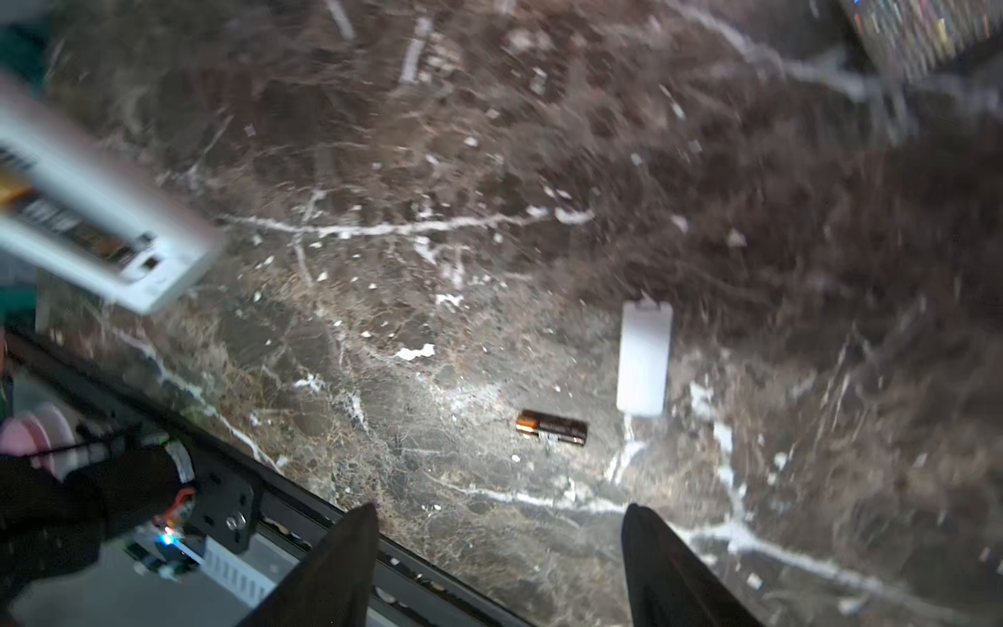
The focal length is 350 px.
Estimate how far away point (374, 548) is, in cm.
9.0
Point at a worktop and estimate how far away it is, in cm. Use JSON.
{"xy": [434, 162], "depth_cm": 23.4}
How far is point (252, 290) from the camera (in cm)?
29.3
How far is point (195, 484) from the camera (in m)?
0.314
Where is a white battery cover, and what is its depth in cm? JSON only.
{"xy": [644, 358], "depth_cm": 19.5}
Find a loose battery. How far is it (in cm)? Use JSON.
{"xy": [550, 428], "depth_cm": 22.2}
